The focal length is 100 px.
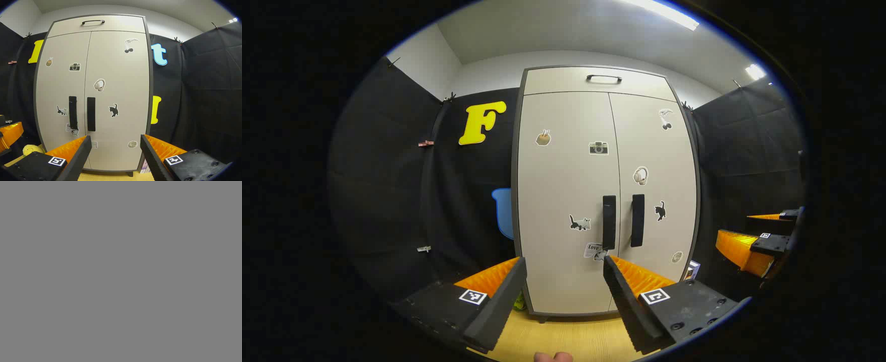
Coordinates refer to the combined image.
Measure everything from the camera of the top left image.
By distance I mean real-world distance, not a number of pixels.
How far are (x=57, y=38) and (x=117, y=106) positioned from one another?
0.470m

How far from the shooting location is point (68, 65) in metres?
0.371

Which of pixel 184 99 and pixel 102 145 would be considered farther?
pixel 184 99

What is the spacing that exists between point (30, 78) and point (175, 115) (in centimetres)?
154.3

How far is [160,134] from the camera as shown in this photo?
0.976 m

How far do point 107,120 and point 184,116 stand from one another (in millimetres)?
946

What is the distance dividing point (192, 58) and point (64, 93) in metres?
1.204

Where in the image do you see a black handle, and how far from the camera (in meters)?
(93, 20), 0.382 meters

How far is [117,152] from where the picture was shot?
0.377 m

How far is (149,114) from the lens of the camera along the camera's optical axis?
38.6 cm

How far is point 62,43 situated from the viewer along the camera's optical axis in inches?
14.55

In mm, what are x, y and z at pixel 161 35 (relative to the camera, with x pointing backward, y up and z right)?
(-1033, 794, 529)

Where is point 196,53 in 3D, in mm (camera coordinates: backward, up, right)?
(-795, 443, 812)

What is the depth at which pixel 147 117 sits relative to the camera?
0.386m

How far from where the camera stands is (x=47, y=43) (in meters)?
0.357

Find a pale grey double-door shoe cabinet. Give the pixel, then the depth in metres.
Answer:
(98,69), 0.381 metres

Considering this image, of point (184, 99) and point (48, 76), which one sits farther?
point (184, 99)

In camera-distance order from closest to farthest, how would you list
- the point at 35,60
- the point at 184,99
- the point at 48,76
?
the point at 48,76 < the point at 35,60 < the point at 184,99

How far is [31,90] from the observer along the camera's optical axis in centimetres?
65.2
